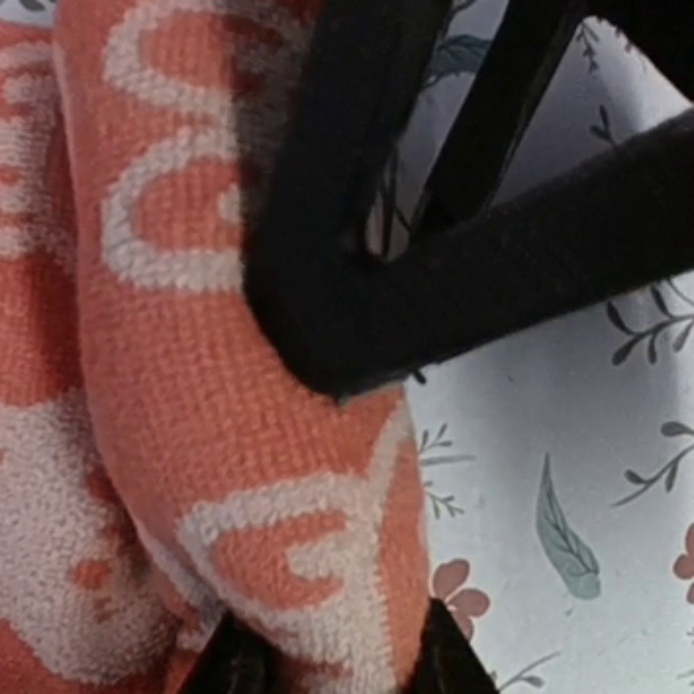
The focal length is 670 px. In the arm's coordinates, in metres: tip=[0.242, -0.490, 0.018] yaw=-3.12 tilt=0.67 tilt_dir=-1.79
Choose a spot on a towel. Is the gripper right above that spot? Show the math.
Towel: pixel (30, 451)
Going straight down, the gripper lands at: (338, 625)
Offset right in the picture ≈ -0.048 m
Offset up in the picture ≈ 0.026 m
Picture right, in the arm's axes = (cos(yaw), sin(yaw)) = (cos(-3.12), sin(-3.12)) = (-1.000, -0.022)
Picture up, in the arm's axes = (-sin(yaw), cos(yaw)) = (0.022, -1.000)
Move = offset right × picture right + offset up × picture up = -0.048 × (-1.000, -0.022) + 0.026 × (0.022, -1.000) = (0.049, -0.025) m
Goal = tip + move = (0.242, -0.490) + (0.049, -0.025) = (0.291, -0.515) m
Distance to move = √(0.049² + (-0.025)²) = 0.055 m
Lined up (within 0.02 m)? 0.055 ≥ 0.02, so no
